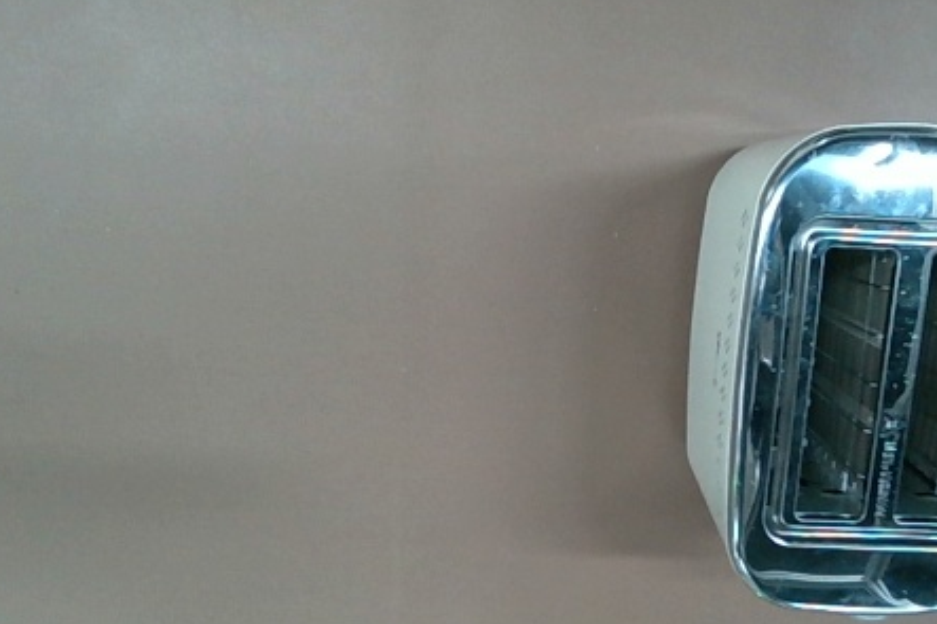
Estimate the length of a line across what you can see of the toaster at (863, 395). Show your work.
True size ≈ 24.2 cm
Endpoints: (839, 609), (895, 126)
Size in the image = √((895 - 839)² + (609 - 126)²) = 486 px
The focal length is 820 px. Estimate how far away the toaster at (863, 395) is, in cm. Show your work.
Distance from the camera = focal length · true size / size in the image = 820 · 24.2 / 486 = 40.8 cm
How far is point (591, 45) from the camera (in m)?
0.529
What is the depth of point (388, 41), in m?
0.525
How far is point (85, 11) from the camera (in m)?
0.515
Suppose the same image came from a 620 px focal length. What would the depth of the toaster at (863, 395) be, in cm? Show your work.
Distance from the camera = focal length · true size / size in the image = 620 · 24.2 / 486 = 30.9 cm
